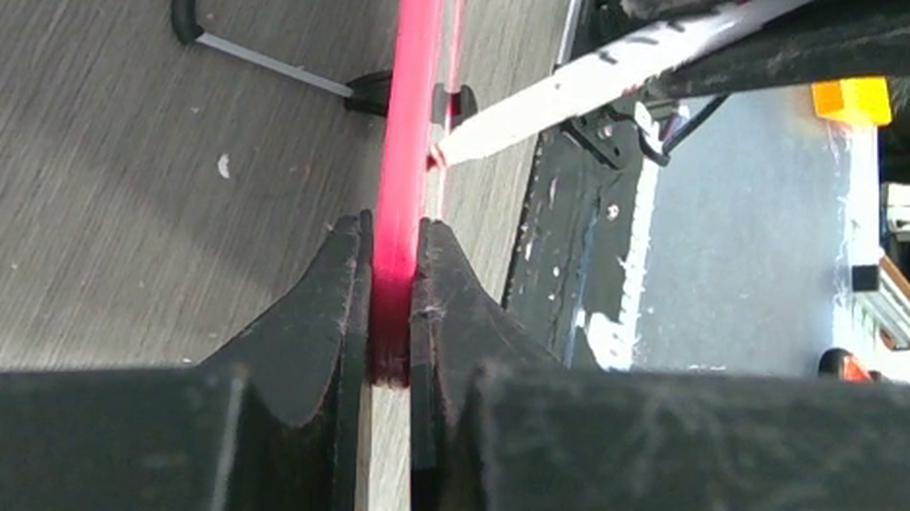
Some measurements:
whats the distance gripper tips -> the marker at column 659, row 47
Reply in plain English.

6 cm.

